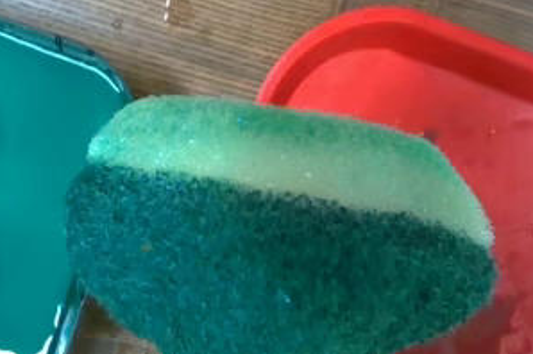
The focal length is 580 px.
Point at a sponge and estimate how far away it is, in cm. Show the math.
Position in the image: (278, 229)
Opposite edges: (94, 296), (468, 316)
Size in the image = sqrt((468 - 94)^2 + (316 - 296)^2) = 375 px
Actual size ≈ 4.9 cm
Distance = focal length * actual size / size in the image = 580 * 4.9 / 375 = 7.6 cm
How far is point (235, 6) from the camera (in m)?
0.213
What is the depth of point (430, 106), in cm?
22.7
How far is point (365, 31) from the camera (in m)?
0.206
